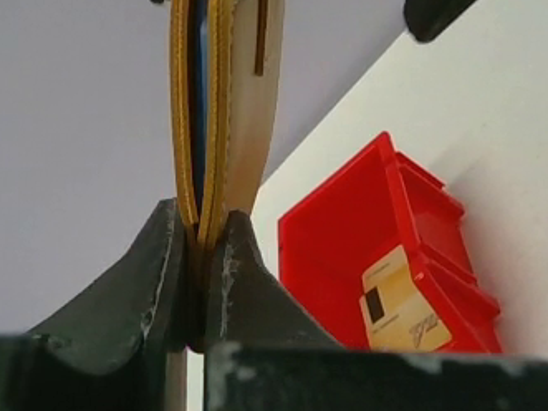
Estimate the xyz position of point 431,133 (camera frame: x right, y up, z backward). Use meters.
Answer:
(0.133, 0.062, -0.562)

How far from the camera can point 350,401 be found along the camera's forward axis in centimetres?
3.3

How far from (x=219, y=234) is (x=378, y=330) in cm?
37.6

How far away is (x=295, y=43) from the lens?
69.0 cm

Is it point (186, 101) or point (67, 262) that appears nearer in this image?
point (186, 101)

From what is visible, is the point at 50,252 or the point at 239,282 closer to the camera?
the point at 239,282

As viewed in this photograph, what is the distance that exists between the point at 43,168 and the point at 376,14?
40.6cm

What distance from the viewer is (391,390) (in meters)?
0.03

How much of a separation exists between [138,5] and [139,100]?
0.347 ft

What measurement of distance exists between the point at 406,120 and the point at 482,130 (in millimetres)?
99

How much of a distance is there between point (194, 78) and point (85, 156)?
25.19 inches

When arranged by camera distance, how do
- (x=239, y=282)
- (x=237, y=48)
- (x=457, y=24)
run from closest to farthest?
(x=239, y=282) < (x=237, y=48) < (x=457, y=24)

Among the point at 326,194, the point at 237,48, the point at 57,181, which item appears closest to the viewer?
the point at 237,48

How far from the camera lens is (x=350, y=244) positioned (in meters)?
0.53

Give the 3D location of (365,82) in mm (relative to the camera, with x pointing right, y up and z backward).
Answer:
(97, 133, -699)

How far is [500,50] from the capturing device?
0.54 meters

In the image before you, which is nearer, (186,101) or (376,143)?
(186,101)

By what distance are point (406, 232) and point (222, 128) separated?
0.30 meters

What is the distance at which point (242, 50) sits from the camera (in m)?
0.12

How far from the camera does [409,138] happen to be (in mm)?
583

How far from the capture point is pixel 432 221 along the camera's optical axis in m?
0.44

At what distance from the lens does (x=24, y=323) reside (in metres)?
0.85

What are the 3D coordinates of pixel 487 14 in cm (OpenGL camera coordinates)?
(19.0, 17.1, -58.1)
